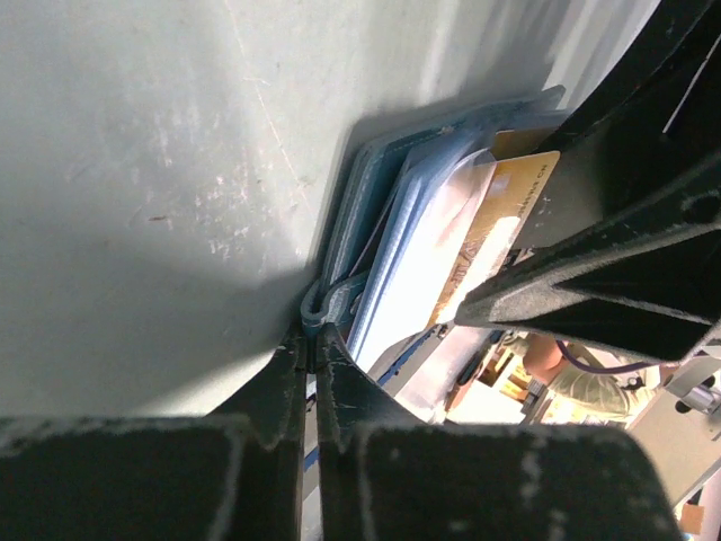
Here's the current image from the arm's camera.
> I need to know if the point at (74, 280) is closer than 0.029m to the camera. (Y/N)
N
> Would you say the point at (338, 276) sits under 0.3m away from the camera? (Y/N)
Y
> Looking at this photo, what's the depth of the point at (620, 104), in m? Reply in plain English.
It's about 0.17m away.
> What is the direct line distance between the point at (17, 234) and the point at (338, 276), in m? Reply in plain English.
Looks like 0.09m.
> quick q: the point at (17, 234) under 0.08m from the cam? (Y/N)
Y
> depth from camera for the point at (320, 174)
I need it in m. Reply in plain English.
Depth: 0.11m.
